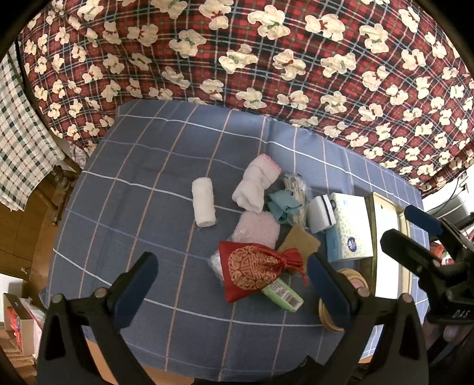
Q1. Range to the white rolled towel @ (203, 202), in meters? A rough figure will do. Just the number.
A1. 0.29

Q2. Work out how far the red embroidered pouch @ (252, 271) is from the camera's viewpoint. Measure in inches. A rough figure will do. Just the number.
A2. 8

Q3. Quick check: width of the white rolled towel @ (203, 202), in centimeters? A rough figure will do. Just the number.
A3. 3

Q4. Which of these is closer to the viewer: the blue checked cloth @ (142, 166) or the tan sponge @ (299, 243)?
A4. tan sponge

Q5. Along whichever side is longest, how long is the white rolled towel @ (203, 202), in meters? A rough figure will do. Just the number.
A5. 0.08

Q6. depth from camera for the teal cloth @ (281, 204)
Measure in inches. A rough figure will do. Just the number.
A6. 11

